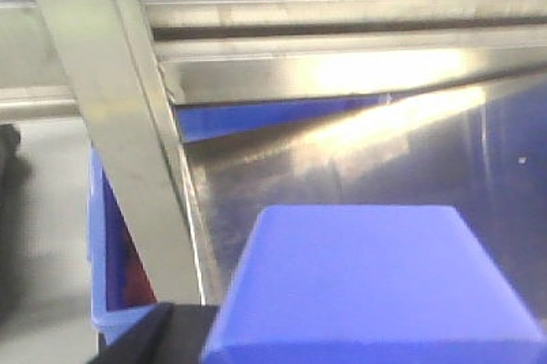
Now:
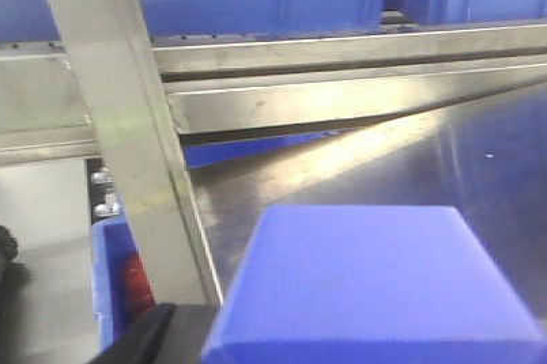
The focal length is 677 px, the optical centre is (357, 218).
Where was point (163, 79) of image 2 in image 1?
[156, 38]
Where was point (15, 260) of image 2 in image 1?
[18, 153]
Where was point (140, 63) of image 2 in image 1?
[127, 26]
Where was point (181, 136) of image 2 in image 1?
[175, 106]
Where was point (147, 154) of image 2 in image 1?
[135, 125]
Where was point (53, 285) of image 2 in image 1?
[56, 183]
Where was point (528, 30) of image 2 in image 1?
out of view
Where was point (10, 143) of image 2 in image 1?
out of view
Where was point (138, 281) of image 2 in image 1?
hidden
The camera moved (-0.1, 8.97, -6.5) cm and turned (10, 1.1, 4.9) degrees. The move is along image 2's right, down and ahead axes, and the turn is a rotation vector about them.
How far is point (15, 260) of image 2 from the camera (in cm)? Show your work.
Same point in image 1: (18, 153)
Lens distortion: small
Without the rotation = (18, 153) rotated by (-10, -1.1, -4.9) degrees = (1, 301)
Disparity in y = 301 - 260 = 41 px
Pixels from centre = 301 - 218 = 83 px
Depth = (focal length · move down - pixels from centre · move ahead) / disparity = (677 · 8.97 - 83 · (-6.5)) / 41 = (6072.69 - (-539.5)) / 41 = 6612.19 / 41 = 161.3 cm
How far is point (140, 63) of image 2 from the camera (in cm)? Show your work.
Same point in image 1: (127, 26)
Lens distortion: small
Without the rotation = (127, 26) rotated by (-10, -1.1, -4.9) degrees = (109, 168)
Disparity in y = 168 - 63 = 105 px
Pixels from centre = 168 - 218 = -50 px
Depth = (focal length · move down - pixels from centre · move ahead) / disparity = (677 · 8.97 - (-50) · (-6.5)) / 105 = (6072.69 - 325) / 105 = 5747.69 / 105 = 54.7 cm
